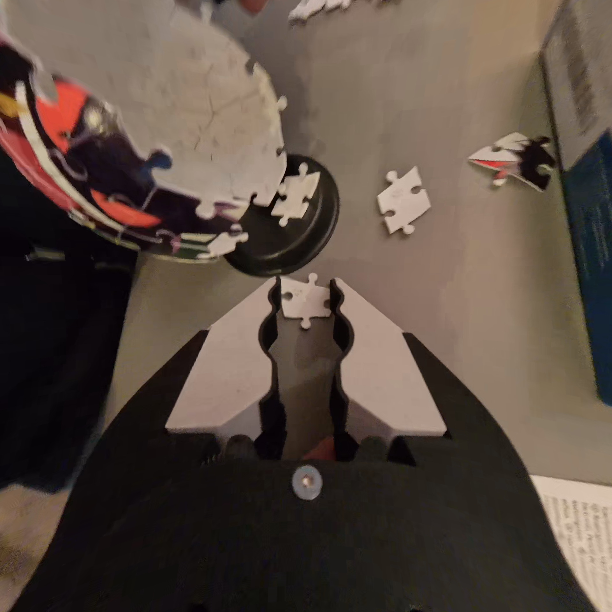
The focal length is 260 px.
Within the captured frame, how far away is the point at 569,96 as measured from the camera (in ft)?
0.407

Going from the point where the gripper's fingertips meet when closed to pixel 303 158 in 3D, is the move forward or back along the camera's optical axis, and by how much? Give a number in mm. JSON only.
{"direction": "forward", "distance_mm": 20}

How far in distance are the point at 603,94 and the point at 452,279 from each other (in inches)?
3.54

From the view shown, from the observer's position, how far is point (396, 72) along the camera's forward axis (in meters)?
0.172

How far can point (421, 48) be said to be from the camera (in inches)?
6.70

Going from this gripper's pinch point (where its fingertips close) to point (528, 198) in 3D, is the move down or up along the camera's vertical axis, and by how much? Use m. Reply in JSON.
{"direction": "up", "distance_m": 0.041}

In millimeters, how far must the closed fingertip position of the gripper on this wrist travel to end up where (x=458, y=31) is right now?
189

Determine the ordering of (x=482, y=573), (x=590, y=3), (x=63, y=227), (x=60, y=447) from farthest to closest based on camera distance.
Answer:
(x=60, y=447) → (x=63, y=227) → (x=590, y=3) → (x=482, y=573)

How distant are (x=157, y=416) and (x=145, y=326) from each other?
0.149 m

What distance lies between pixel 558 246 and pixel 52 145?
0.199 m

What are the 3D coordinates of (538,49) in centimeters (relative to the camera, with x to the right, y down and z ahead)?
(13.4, -14.7, 14.7)

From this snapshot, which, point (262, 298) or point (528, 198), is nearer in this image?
point (262, 298)

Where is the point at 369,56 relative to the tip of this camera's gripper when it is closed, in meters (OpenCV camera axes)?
(0.044, -0.161, 0.029)

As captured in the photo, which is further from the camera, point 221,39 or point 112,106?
point 221,39

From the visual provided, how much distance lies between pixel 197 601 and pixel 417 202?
171 millimetres

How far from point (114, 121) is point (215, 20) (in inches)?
11.26

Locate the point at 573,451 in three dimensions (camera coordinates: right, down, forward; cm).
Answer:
(11.5, 6.2, 11.0)

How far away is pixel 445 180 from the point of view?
0.149 meters

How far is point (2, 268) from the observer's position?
0.465 feet

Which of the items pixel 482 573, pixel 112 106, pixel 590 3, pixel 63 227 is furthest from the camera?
pixel 63 227

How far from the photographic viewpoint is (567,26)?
0.406 ft

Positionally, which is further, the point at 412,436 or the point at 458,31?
the point at 458,31

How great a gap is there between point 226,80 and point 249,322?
149 mm

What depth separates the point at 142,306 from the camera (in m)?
0.195

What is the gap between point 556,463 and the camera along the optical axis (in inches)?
4.36

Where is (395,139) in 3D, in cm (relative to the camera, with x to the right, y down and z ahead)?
(5.7, -10.6, 16.3)

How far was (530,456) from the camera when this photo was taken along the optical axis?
0.373ft
